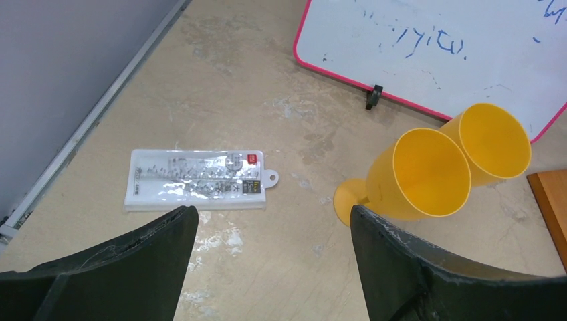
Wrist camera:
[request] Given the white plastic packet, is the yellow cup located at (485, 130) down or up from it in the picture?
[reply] up
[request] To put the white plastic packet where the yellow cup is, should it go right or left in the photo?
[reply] right
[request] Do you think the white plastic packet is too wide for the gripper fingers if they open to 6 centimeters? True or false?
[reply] true
